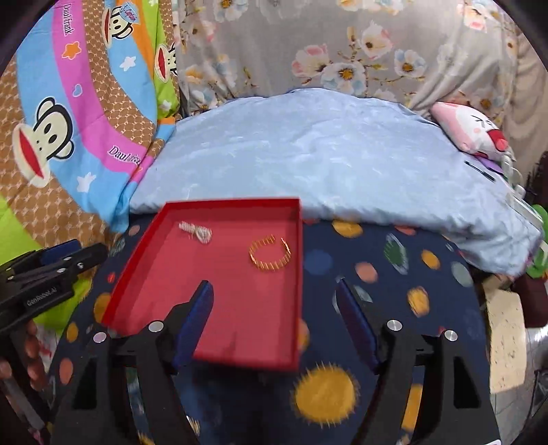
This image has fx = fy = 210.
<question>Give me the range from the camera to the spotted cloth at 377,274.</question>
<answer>Approximately 268 millimeters.</answer>
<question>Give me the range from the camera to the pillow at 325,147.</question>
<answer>Approximately 487 millimeters.</answer>
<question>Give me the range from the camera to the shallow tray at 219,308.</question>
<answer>Approximately 249 millimeters.</answer>
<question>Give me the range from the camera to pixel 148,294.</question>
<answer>Approximately 264 millimeters.</answer>
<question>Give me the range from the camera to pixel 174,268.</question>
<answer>Approximately 299 millimeters.</answer>
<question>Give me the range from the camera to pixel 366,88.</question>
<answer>Approximately 775 millimeters.</answer>
